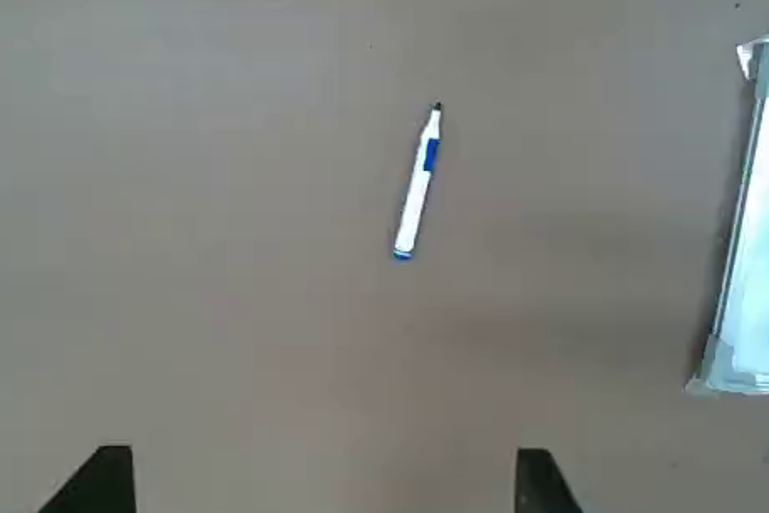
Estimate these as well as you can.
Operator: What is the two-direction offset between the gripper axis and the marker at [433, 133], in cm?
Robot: right: 6.0; up: 9.6
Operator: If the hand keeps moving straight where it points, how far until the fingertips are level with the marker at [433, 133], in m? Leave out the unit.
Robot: 0.412
